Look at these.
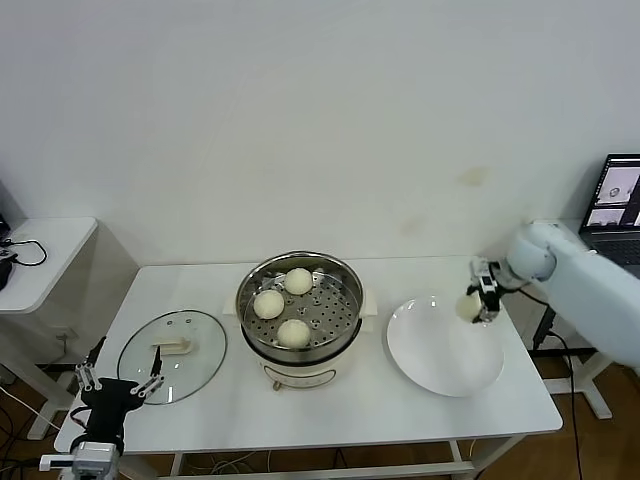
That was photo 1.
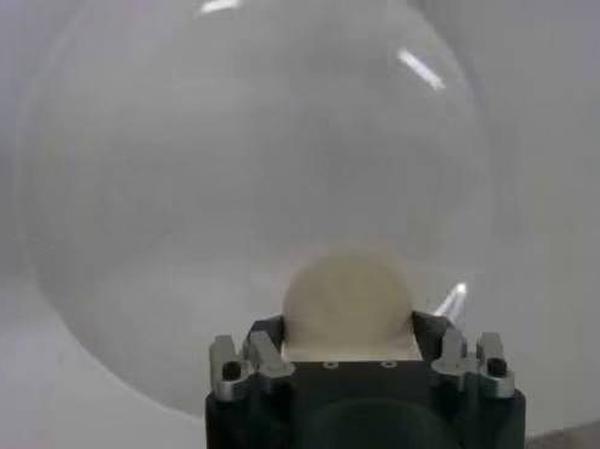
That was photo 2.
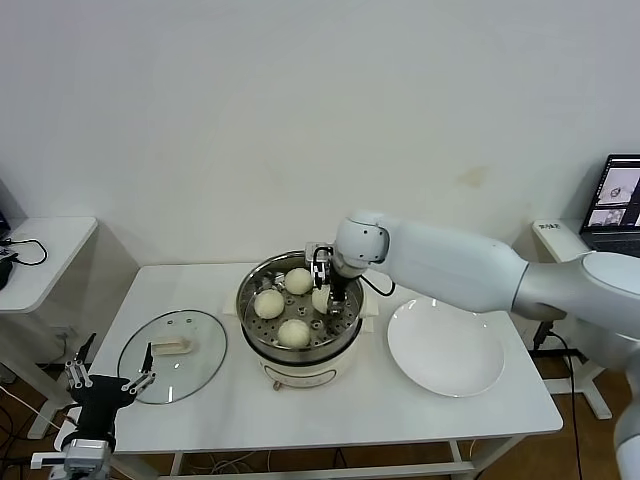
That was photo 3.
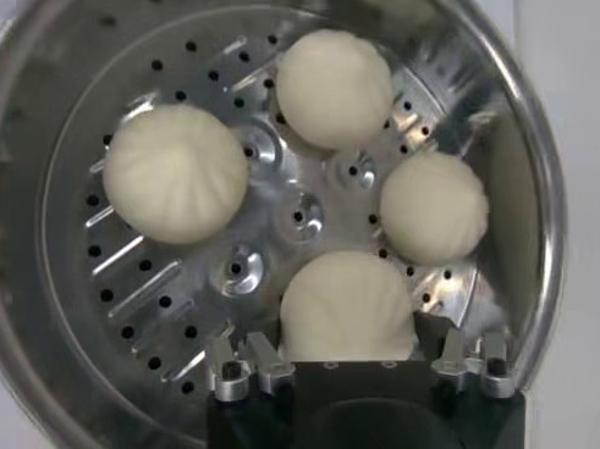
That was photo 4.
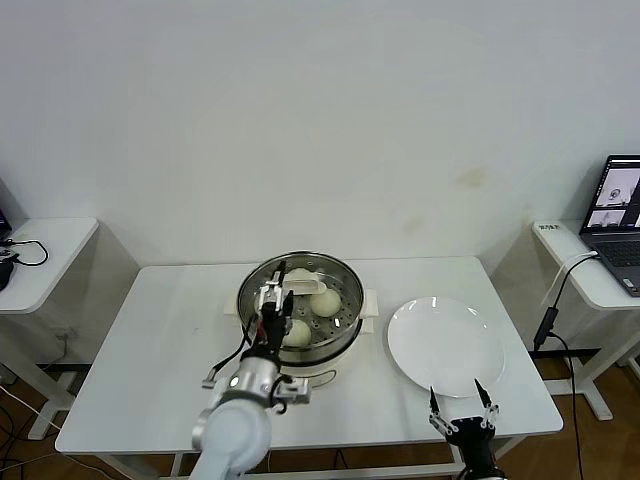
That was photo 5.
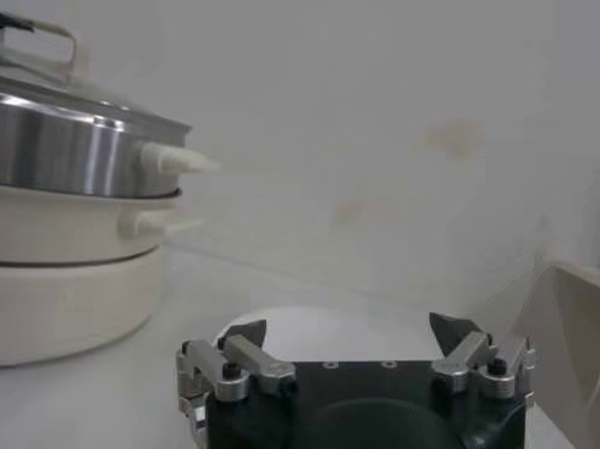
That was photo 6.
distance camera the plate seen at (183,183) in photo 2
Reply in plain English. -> 27.5 cm, roughly.
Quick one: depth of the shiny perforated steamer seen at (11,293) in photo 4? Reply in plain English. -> About 16.9 cm from the camera.
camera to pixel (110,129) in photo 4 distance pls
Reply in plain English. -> Around 24.0 cm.
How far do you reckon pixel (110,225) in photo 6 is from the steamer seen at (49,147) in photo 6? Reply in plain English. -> My estimate is 7.5 cm.
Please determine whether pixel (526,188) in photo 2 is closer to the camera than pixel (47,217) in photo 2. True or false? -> False
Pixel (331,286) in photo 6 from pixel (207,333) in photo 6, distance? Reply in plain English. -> About 33.2 cm apart.
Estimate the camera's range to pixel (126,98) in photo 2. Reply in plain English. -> Its depth is about 26.2 cm.
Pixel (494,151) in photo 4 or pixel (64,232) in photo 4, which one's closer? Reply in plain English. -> Pixel (64,232) in photo 4 is in front.
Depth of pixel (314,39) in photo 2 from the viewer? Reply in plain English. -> 28.0 cm from the camera.
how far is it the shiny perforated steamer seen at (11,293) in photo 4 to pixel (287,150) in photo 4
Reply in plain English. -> Roughly 15.9 cm.
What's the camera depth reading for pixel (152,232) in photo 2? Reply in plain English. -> The depth is 27.2 cm.
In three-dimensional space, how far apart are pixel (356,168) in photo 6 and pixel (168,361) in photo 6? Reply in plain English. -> Best guess: 47.0 cm.
